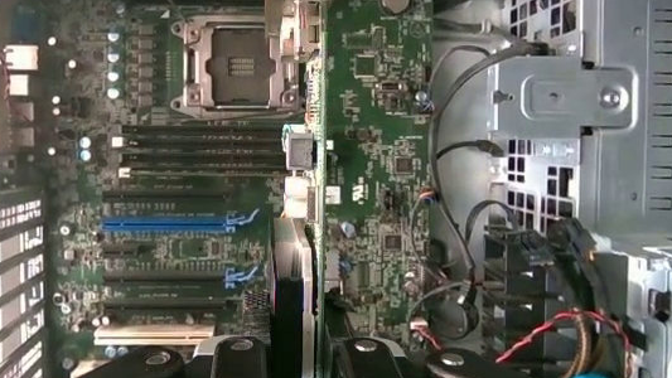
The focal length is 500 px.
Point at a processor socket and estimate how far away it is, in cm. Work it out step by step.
Position in the image: (236, 68)
Edges: (184, 66), (296, 66)
Size in the image = 296 − 184 = 112 px
Real size ≈ 8.2 cm
Distance from the camera = focal length × real size ÷ size in the image = 500 × 8.2 ÷ 112 = 36.6 cm
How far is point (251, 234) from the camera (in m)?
0.370
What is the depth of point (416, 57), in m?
0.371
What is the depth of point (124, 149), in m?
0.360
